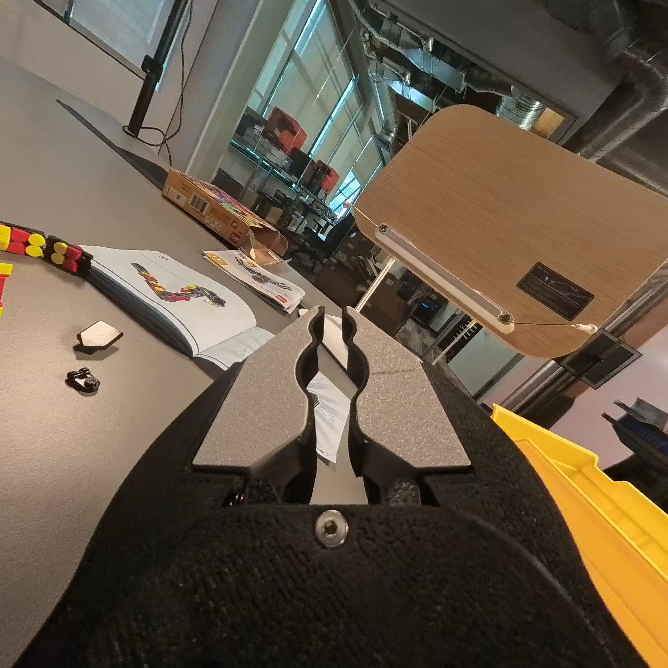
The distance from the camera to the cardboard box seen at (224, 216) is 456 mm.
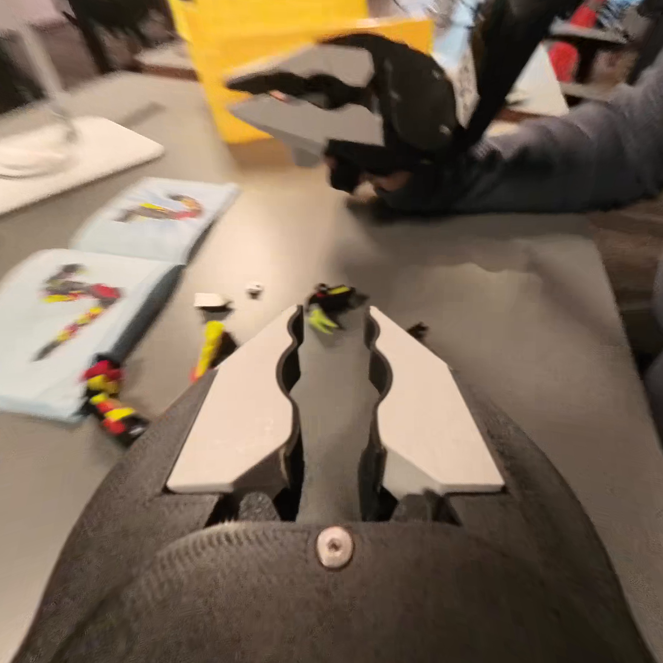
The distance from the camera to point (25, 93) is 2052 mm.
